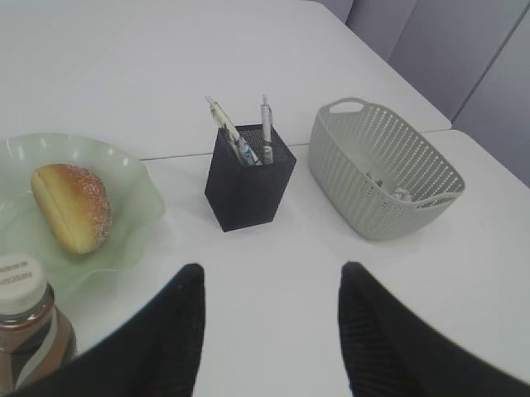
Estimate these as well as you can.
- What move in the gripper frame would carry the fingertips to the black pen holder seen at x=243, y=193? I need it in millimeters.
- The gripper should go 30 millimeters left, 103 millimeters down and 326 millimeters forward.
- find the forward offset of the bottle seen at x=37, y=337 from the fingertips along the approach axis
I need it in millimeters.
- 100 millimeters from the fingertips.
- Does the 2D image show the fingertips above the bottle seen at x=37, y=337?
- Yes.
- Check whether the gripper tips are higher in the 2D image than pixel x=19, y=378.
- Yes.
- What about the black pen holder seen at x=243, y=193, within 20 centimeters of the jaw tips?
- no
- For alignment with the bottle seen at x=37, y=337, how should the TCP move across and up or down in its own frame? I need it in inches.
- In the gripper's frame, pointing the fingers straight at the bottle seen at x=37, y=337 calls for a shift of 5.6 inches left and 4.2 inches down.
